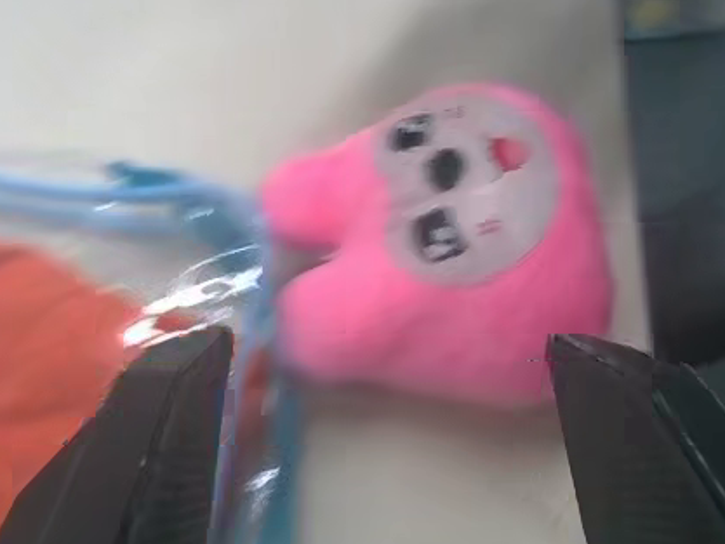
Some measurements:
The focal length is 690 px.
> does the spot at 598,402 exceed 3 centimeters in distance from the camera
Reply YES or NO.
YES
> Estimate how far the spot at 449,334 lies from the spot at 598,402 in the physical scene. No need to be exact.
7 centimeters
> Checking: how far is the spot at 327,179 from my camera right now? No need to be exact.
18 centimeters
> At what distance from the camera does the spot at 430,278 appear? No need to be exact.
15 centimeters
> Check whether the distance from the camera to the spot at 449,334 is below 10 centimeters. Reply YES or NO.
NO
